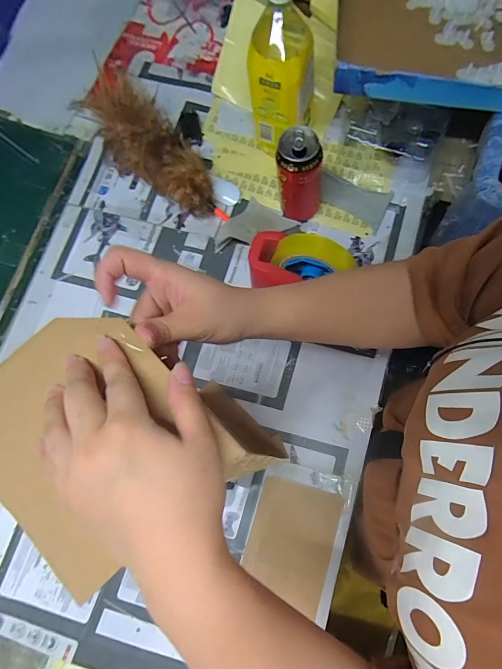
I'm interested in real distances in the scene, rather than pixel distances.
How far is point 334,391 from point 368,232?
267mm

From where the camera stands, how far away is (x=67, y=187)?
0.684m

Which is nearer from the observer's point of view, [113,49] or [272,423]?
[272,423]

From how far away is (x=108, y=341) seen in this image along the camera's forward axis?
0.228m

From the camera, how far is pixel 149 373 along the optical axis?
0.735 feet

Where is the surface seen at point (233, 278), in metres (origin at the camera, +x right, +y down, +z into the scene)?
(-0.019, -0.075, 0.567)

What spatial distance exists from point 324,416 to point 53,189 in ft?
1.982

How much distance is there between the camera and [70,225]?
0.652m

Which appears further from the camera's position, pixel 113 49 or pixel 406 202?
pixel 113 49

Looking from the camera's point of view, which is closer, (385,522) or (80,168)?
(385,522)

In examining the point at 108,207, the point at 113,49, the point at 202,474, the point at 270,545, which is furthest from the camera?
the point at 113,49

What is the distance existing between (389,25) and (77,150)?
1.766 ft

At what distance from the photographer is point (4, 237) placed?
0.654m

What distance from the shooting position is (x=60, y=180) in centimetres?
69.1

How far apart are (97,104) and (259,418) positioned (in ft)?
1.683

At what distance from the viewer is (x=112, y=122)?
60.5 cm

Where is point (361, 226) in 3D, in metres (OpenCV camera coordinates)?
(0.185, -0.161, 0.566)

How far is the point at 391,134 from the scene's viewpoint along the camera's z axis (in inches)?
21.97

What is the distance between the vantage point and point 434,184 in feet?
1.887

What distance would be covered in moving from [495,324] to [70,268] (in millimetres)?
610

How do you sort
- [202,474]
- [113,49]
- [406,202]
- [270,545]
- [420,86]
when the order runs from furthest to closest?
1. [113,49]
2. [406,202]
3. [420,86]
4. [270,545]
5. [202,474]

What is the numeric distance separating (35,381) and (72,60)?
791mm

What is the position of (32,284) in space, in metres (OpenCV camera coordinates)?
(-0.338, -0.061, 0.617)
